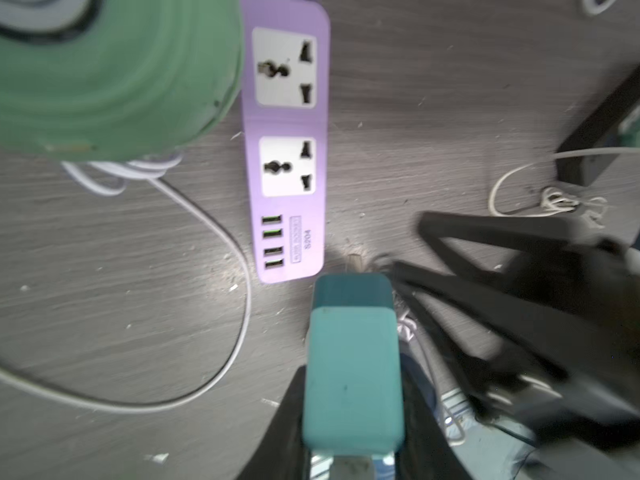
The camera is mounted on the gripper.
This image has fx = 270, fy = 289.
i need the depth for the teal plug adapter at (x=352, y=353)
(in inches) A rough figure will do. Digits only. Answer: 3
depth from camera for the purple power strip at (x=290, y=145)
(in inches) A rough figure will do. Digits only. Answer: 6
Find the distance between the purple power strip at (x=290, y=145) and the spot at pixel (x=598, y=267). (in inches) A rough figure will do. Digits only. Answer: 6
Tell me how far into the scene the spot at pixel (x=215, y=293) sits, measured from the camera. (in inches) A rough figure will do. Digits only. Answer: 9
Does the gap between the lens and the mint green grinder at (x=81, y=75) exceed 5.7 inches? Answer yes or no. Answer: No
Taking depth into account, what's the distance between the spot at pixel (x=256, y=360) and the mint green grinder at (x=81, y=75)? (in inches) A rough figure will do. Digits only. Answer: 9
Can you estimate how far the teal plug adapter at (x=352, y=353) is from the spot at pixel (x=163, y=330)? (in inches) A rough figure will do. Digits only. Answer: 8
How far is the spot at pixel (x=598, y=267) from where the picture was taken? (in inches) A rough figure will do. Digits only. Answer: 4
